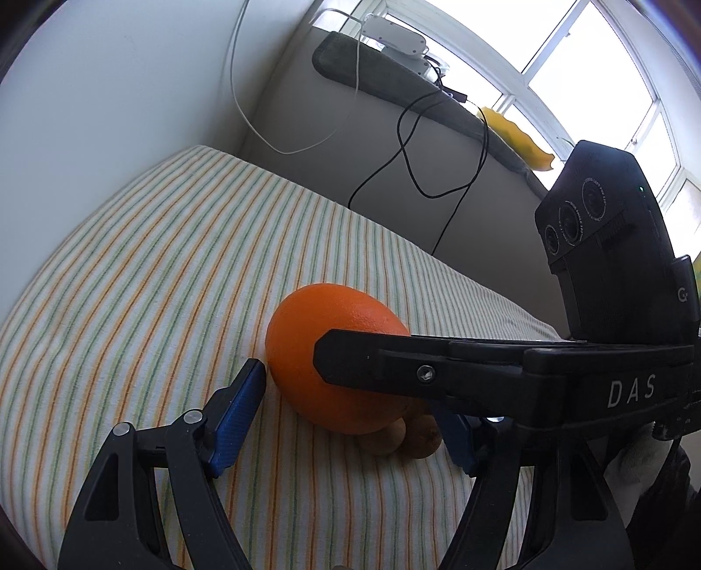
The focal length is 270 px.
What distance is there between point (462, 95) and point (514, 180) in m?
0.190

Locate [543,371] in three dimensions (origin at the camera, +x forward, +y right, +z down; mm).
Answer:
(41, 39, 16)

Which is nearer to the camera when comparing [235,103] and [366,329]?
[366,329]

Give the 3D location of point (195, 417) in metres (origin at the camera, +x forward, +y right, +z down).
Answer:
(0.068, -0.047, 0.039)

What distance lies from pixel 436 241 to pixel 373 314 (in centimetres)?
46.1

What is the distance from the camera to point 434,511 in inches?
4.36

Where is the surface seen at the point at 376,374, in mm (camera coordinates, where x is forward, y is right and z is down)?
(79, 9, 25)

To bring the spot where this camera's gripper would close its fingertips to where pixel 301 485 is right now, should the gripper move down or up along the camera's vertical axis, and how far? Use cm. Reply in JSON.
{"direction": "down", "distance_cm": 5.2}

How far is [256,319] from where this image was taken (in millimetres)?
144

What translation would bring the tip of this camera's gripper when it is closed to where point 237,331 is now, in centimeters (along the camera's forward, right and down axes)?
(0.3, -5.7, -1.4)

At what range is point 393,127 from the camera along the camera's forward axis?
1.209ft

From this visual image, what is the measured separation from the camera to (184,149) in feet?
0.690

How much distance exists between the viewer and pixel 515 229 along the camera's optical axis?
19.05 inches

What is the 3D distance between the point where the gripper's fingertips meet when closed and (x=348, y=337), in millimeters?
46

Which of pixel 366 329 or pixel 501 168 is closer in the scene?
pixel 366 329

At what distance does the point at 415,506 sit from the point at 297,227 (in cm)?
21.5

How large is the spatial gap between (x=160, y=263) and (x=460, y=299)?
0.279 meters

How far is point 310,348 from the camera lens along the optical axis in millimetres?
98

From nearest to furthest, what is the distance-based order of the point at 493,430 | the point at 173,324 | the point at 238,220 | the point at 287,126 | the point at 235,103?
the point at 493,430 → the point at 173,324 → the point at 238,220 → the point at 235,103 → the point at 287,126

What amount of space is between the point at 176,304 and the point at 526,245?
0.644 meters

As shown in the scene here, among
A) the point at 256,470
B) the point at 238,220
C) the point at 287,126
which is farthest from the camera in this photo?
the point at 287,126

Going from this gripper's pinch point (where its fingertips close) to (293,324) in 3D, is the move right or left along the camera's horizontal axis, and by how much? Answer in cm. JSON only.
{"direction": "left", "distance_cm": 2.0}

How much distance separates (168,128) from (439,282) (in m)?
0.306

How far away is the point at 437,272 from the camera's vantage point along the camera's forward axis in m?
0.289

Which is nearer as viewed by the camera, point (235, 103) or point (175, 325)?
point (175, 325)

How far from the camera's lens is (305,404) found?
0.324 feet

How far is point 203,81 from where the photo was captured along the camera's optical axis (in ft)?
0.542
